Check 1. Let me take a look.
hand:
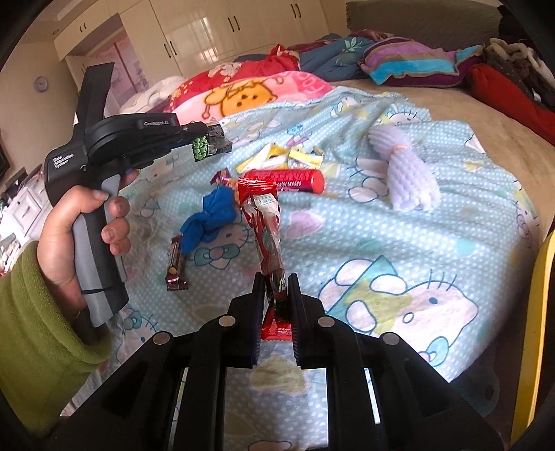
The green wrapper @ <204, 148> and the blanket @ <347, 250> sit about 19.4cm from each other.
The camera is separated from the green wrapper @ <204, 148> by 23.2cm.
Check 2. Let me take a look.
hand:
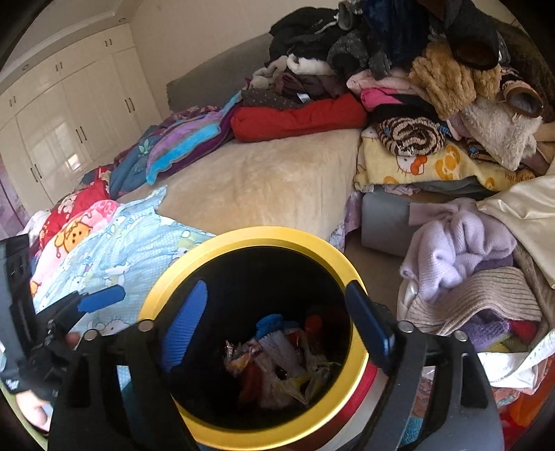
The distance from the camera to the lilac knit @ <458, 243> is 29.4cm.
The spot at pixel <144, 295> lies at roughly 28.3cm from the camera.
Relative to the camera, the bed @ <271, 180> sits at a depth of 48.1cm.
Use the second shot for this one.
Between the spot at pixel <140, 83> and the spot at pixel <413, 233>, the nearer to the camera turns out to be the spot at pixel <413, 233>.
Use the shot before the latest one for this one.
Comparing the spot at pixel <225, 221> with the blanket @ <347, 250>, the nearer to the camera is the blanket @ <347, 250>.
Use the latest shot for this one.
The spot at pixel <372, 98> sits 54.1cm from the camera.
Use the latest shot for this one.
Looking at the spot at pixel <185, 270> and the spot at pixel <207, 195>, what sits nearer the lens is the spot at pixel <185, 270>.
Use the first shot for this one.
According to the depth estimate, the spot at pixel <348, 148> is 26.5cm from the camera.
